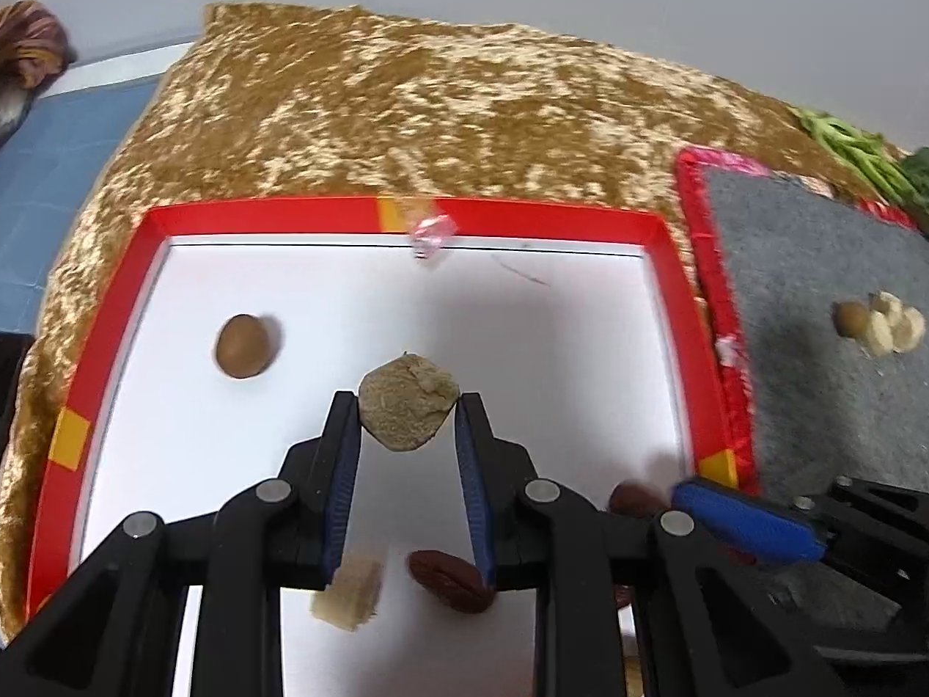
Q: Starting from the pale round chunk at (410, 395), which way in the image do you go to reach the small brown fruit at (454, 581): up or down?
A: Down.
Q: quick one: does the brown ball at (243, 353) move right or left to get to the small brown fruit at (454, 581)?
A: Right.
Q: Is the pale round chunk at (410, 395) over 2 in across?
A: No.
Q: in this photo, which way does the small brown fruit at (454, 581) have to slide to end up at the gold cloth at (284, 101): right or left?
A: Left.
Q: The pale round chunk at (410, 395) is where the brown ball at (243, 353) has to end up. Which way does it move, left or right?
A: Right.
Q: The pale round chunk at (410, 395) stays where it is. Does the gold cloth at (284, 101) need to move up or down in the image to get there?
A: Down.
